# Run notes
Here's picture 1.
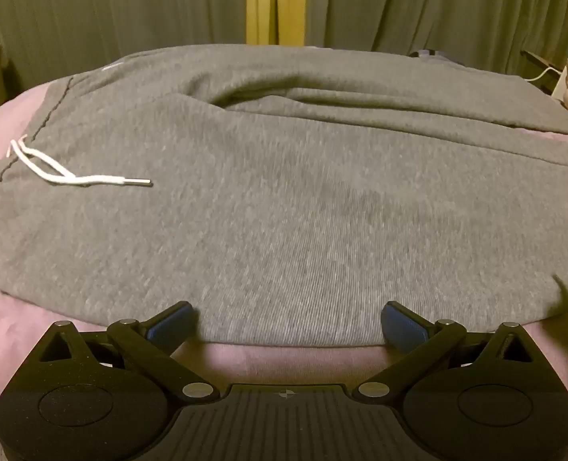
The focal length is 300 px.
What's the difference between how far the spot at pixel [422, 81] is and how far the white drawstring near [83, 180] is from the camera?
3.7 inches
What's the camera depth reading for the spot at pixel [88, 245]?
7.2 inches
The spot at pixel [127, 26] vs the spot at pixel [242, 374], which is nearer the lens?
The spot at pixel [242, 374]
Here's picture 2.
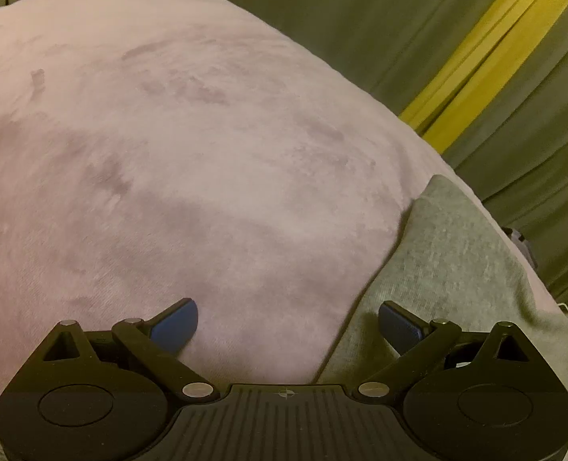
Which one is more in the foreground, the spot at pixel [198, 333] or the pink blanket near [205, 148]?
The spot at pixel [198, 333]
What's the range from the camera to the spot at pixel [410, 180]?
12.6 inches
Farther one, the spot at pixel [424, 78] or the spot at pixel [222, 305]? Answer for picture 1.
The spot at pixel [424, 78]
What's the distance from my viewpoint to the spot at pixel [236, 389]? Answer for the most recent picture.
2.4 inches
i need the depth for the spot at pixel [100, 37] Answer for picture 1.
33.1 inches
